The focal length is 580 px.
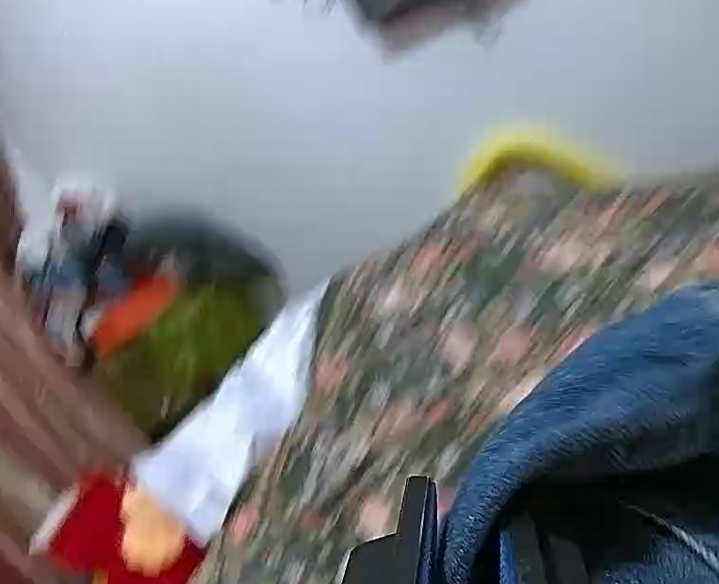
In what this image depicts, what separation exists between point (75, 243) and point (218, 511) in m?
1.356

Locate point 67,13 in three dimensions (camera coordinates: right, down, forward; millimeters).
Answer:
(-1053, -970, 1673)

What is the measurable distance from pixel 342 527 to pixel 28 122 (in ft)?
7.046

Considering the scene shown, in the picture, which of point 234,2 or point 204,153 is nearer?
point 234,2

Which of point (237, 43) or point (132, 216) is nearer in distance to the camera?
point (237, 43)

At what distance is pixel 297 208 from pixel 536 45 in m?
0.868

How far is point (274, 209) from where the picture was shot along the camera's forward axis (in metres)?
1.832

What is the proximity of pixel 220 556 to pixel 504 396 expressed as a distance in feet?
1.202

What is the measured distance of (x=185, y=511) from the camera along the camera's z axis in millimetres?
735

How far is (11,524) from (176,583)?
1254 millimetres

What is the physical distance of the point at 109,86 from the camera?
1779 millimetres

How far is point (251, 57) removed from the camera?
1.575m

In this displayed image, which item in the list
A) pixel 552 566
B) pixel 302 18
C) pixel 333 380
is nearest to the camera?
pixel 552 566

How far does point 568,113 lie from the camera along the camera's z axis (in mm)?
1378

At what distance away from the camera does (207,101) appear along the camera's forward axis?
1.697 metres

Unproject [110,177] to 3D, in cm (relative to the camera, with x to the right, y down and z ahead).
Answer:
(-93.1, -43.0, 198.6)

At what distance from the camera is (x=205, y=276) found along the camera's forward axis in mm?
1869

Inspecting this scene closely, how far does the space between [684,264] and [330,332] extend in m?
0.523

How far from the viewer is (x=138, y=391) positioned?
1.803m

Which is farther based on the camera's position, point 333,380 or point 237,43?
point 237,43

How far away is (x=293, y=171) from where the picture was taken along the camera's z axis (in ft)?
5.706

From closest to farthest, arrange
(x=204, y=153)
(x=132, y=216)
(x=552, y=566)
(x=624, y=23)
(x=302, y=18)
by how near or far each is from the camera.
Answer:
(x=552, y=566) < (x=624, y=23) < (x=302, y=18) < (x=204, y=153) < (x=132, y=216)

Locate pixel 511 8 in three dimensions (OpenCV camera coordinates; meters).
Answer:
(0.346, -0.711, 1.283)
